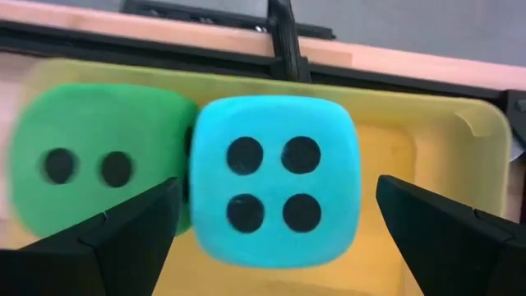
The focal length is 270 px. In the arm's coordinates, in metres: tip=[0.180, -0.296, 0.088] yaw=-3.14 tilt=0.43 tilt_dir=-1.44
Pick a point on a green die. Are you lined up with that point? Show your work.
Green die: pixel (103, 134)
Going straight down, the gripper lands at: (287, 191)
Error right in the picture ≈ -0.084 m
Error up in the picture ≈ 0.025 m
Picture right, in the arm's axes = (cos(yaw), sin(yaw)) = (cos(-3.14), sin(-3.14)) = (-1.000, -0.002)
Picture up, in the arm's axes = (-sin(yaw), cos(yaw)) = (0.002, -1.000)
Move = error right × picture right + error up × picture up = -0.084 × (-1.000, -0.002) + 0.025 × (0.002, -1.000) = (0.084, -0.025) m
New position = tip + move = (0.180, -0.296) + (0.084, -0.025) = (0.264, -0.321) m
Length of the move = √(0.084² + (-0.025)²) = 0.088 m
Lined up (within 0.02 m)? 0.088 ≥ 0.02, so no
